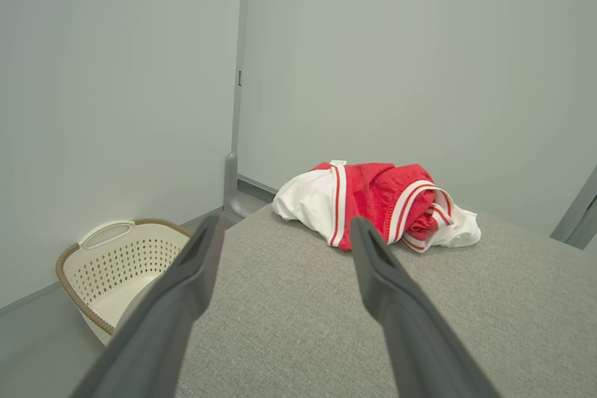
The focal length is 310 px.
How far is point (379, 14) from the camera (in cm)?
73.2
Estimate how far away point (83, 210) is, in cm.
57.5
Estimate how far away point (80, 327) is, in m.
0.61
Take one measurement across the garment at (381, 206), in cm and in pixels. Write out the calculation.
Physical size: about 26.0 cm
Edges: (273, 202), (465, 210)
Size in the image = sqrt((465 - 273)^2 + (210 - 202)^2) = 192 px
